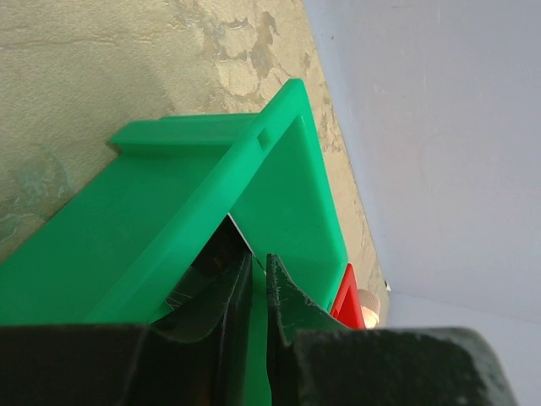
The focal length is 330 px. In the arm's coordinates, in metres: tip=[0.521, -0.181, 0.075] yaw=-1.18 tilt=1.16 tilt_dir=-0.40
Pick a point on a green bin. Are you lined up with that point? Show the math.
Green bin: pixel (279, 194)
Where the gripper would land if lowered vertically: (208, 250)
Gap right in the picture ~ 0.014 m
Gap up in the picture ~ 0.028 m
Picture right, in the arm's axes = (cos(yaw), sin(yaw)) = (cos(-1.18), sin(-1.18)) = (0.381, -0.925)
Picture up, in the arm's axes = (-sin(yaw), cos(yaw)) = (0.925, 0.381)
Move = gap right * picture right + gap up * picture up = 0.014 * (0.381, -0.925) + 0.028 * (0.925, 0.381) = (0.031, -0.002) m
New position = tip + move = (0.521, -0.181) + (0.031, -0.002) = (0.552, -0.183) m
Length of the move = sqrt(0.031**2 + (-0.002)**2) = 0.031 m
Lined up (within 0.02 m)? 0.031 >= 0.02, so no
